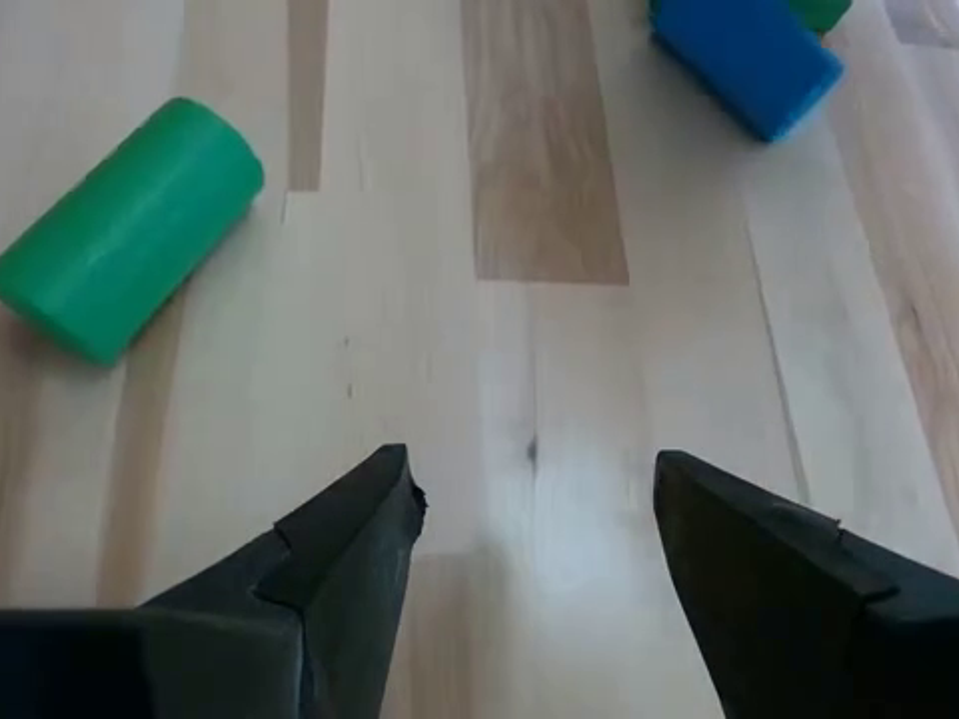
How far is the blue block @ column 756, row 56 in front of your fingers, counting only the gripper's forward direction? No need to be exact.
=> about 5in
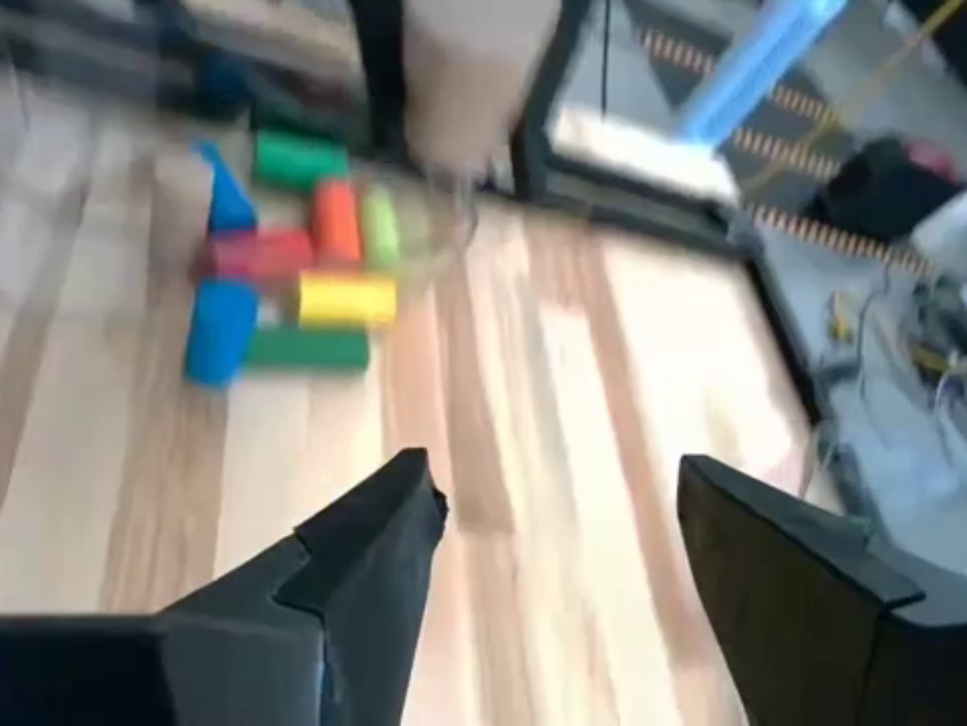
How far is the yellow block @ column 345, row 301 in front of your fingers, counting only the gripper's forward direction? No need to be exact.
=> about 11in
